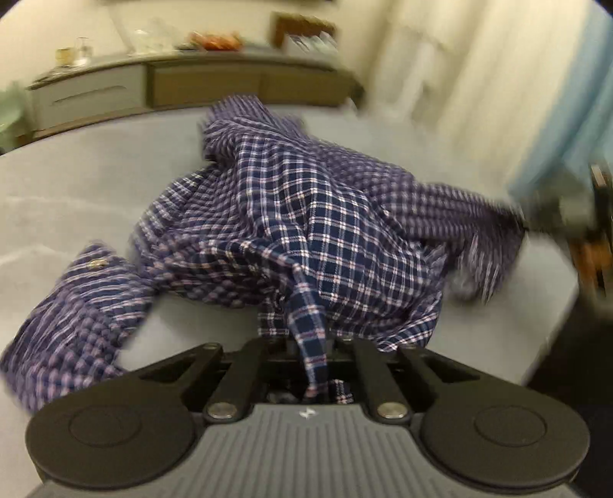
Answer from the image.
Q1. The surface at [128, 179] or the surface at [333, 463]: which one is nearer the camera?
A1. surface at [333, 463]

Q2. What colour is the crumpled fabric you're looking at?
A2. It is dark blue with a white check pattern.

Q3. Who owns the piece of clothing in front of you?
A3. I can't tell from the photo.

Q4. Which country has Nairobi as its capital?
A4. Kenya.

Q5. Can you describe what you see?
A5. I see a crumpled dark blue and white checked garment lying on a pale surface beyond my gripper, with a blurry cabinet and curtains in the background.

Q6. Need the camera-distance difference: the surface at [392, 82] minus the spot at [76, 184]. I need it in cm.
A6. 120.1

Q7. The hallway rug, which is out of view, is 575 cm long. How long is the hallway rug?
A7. 575 cm.

